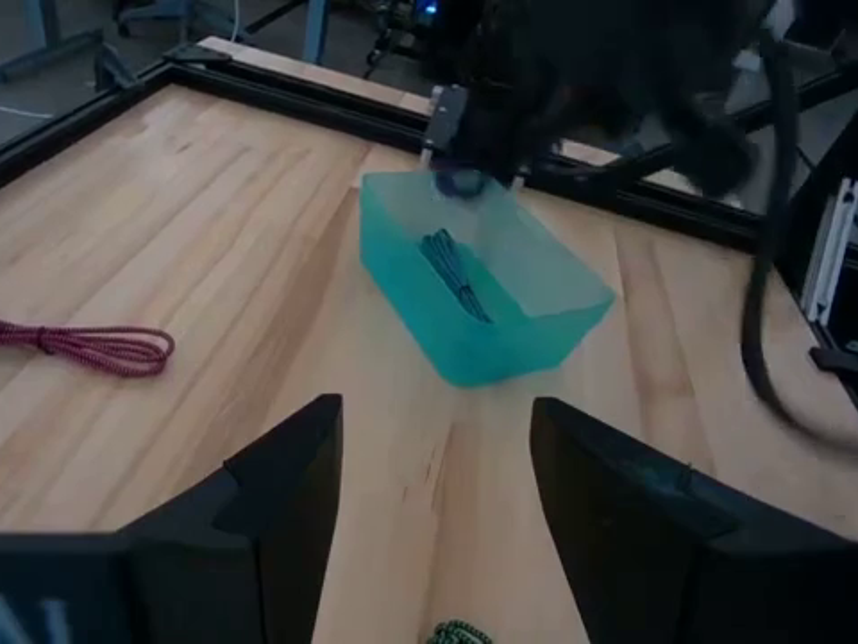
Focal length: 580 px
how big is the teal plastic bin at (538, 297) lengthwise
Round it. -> 0.21 m
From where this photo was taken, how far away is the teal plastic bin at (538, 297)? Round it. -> 0.47 m
